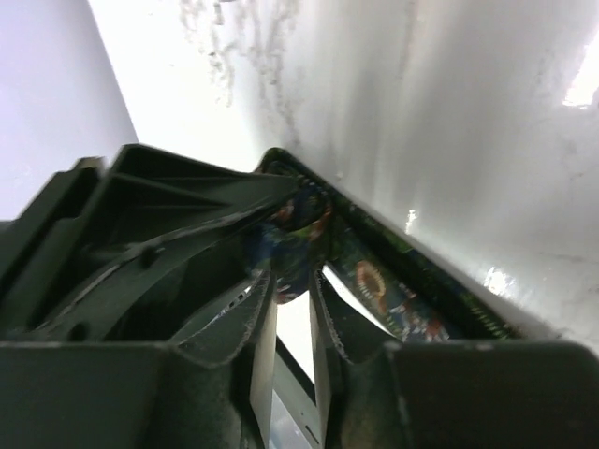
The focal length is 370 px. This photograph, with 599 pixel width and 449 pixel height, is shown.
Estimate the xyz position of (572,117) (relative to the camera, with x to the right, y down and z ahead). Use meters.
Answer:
(0.058, -0.023, 0.076)

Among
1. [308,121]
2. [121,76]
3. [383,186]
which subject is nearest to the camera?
[383,186]

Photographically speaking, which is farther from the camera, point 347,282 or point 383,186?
point 347,282

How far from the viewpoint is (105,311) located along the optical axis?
0.375ft

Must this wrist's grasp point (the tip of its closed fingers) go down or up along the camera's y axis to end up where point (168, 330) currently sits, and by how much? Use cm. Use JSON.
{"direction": "down", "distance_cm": 2.5}

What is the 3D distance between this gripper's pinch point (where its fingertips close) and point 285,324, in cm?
18.9

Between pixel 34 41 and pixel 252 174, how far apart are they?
0.57 m

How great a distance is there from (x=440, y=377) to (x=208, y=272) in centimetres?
15.5

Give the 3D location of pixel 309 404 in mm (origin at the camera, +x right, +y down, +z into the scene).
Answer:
(12, 179, 364)

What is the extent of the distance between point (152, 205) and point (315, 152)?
0.248 feet

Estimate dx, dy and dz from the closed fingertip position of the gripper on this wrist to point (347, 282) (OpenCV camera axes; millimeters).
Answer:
(25, 6, 22)

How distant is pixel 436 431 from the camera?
3.6 centimetres

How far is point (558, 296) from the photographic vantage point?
0.10 meters

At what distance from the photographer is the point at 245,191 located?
0.17 metres

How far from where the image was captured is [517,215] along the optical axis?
0.315 feet

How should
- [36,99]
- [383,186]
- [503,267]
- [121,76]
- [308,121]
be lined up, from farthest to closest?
[36,99], [121,76], [308,121], [383,186], [503,267]

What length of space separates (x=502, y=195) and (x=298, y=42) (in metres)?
0.10

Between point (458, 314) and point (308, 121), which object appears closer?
point (458, 314)

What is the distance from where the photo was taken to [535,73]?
79 millimetres

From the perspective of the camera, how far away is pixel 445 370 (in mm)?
34

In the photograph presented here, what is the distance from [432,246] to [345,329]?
2.29 inches

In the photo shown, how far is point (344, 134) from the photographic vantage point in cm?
14.4

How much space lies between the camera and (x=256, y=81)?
0.19 m

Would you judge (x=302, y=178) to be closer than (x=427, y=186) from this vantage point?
No

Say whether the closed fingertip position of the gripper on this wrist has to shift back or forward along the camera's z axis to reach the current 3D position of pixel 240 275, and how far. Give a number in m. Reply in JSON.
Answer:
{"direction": "forward", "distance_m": 0.028}

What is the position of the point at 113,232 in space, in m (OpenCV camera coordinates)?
(-0.071, 0.003, 0.141)

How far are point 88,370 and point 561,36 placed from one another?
9.7 centimetres
